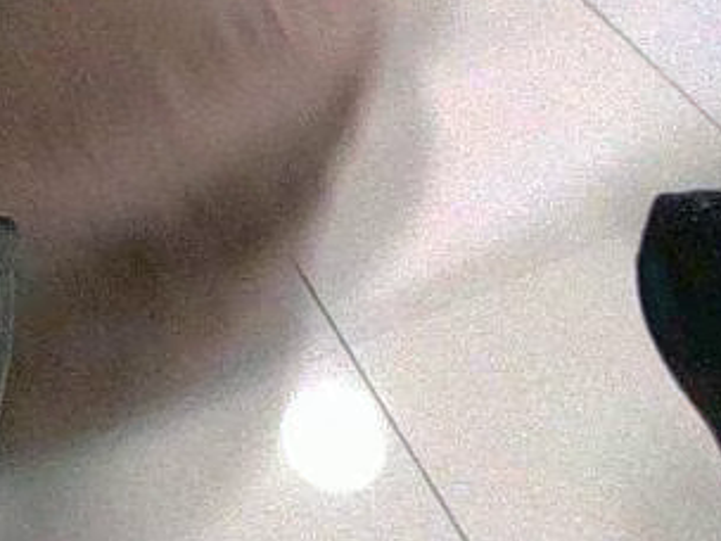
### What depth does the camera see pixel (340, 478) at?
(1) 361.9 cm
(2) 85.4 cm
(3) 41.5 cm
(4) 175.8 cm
2

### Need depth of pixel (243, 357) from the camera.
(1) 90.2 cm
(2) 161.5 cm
1

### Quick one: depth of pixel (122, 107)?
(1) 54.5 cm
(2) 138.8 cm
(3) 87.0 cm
1

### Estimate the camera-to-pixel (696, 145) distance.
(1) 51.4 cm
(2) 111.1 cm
2

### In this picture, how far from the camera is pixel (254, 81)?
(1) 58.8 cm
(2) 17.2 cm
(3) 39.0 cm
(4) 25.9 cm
1

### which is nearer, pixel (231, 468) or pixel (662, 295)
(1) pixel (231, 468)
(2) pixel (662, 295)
2

